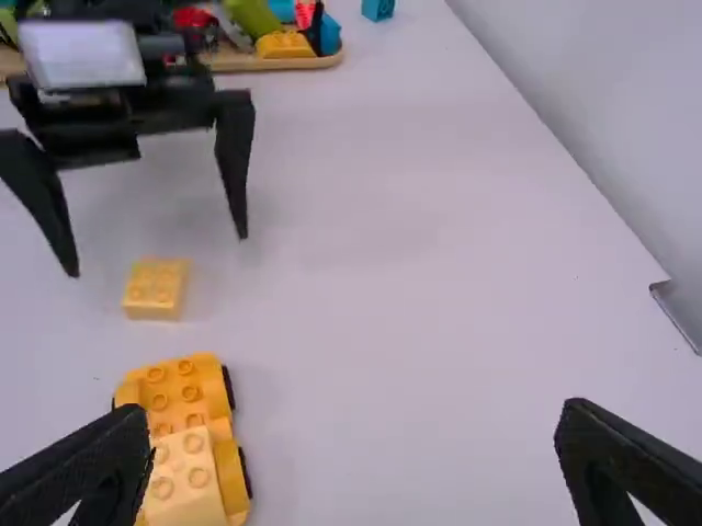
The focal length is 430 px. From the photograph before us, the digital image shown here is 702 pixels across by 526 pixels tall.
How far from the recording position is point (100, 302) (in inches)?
11.13

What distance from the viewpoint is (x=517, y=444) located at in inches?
10.47

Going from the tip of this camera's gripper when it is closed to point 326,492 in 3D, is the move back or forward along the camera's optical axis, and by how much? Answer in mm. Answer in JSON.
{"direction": "forward", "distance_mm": 142}

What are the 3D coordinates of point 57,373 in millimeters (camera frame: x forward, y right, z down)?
(254, -176, 63)

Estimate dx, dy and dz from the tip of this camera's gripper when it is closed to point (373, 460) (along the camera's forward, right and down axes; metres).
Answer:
(0.155, 0.012, 0.077)

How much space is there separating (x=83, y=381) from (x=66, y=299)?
0.062 m

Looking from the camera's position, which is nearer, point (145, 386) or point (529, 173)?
point (145, 386)

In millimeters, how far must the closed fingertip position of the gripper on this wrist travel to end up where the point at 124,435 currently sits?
47

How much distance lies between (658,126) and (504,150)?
132 mm

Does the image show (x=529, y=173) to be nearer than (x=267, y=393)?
No

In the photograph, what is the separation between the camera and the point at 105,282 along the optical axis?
0.292 metres

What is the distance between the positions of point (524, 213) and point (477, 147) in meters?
0.089

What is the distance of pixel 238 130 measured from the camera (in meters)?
0.252

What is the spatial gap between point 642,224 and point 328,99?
329 mm

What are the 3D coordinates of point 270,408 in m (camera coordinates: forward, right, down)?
(0.259, -0.049, 0.085)

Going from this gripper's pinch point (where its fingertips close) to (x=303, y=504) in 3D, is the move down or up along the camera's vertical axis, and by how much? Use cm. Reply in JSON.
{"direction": "down", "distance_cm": 9.4}

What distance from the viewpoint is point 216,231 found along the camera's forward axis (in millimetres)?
328

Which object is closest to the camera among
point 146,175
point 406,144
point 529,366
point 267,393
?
point 267,393

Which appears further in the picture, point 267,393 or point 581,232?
point 581,232

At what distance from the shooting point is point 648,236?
1.310 feet

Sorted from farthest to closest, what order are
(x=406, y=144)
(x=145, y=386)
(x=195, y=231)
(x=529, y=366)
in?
(x=406, y=144) → (x=195, y=231) → (x=529, y=366) → (x=145, y=386)

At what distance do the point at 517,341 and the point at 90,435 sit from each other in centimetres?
28.6

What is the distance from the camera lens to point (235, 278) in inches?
12.07

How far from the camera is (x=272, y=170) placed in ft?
1.224

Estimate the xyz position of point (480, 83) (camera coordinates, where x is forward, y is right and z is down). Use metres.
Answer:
(0.499, 0.150, -0.215)

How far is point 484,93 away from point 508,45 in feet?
0.366

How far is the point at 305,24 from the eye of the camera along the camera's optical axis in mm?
486
